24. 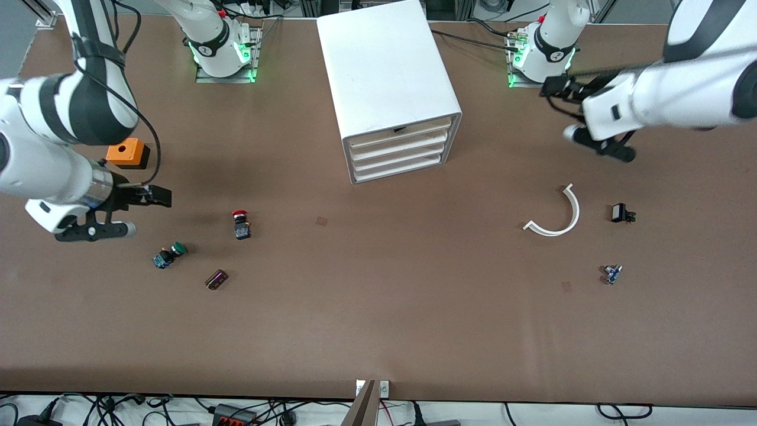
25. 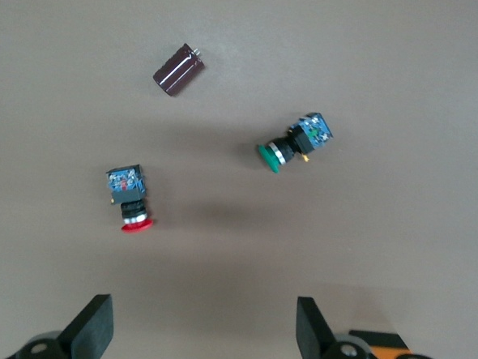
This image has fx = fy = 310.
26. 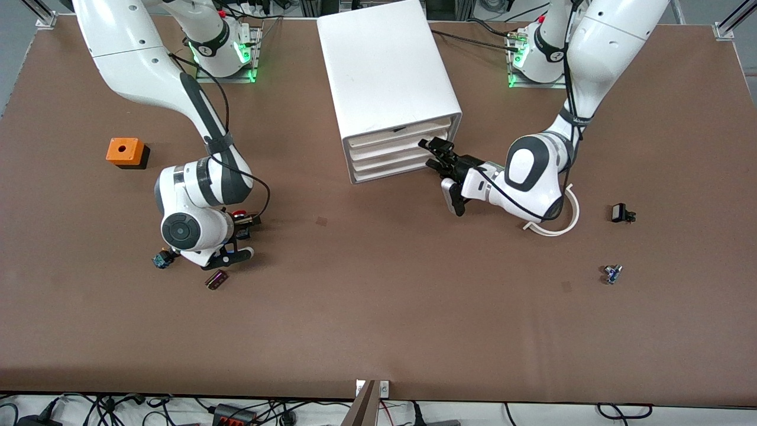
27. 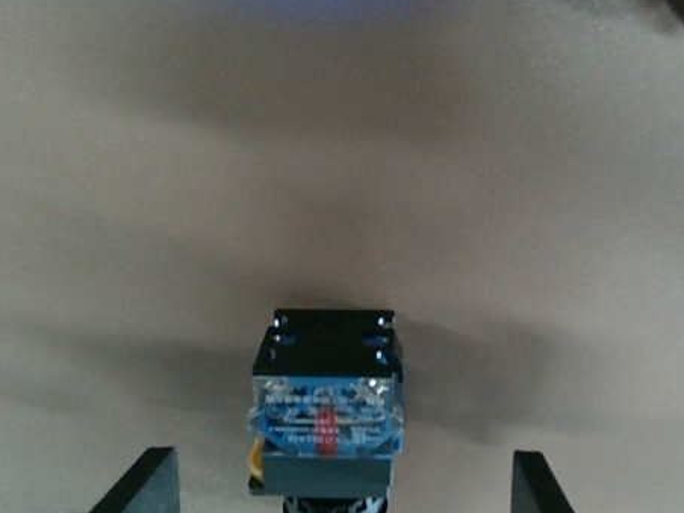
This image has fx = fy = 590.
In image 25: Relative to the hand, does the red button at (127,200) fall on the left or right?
left

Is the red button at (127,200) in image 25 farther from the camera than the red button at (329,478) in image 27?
yes

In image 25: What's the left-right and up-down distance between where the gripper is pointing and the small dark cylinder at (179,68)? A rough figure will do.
left: 39 millimeters; up: 168 millimeters

